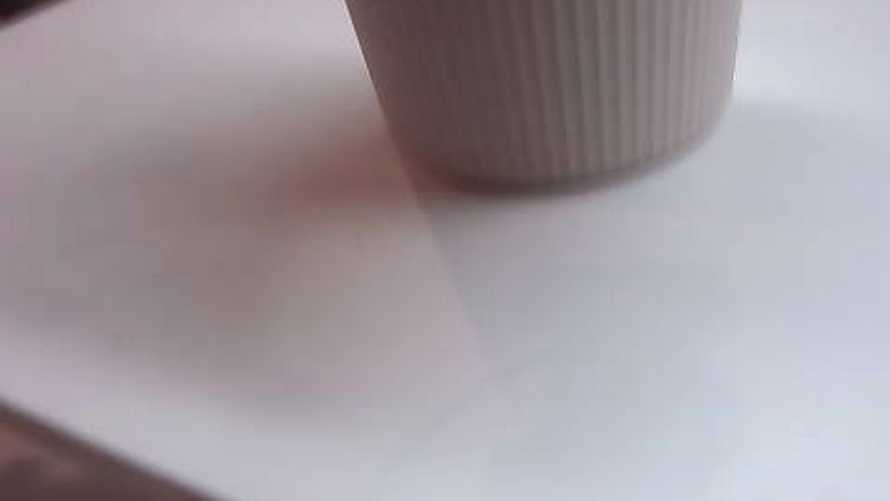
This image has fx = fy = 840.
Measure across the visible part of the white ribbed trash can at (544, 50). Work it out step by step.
True size ≈ 18.1 cm
Endpoints: (364, 50), (734, 50)
Size in the image = 734 - 364 = 370 px
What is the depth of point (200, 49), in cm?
62.6
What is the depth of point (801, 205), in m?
0.374
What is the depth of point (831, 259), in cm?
34.2
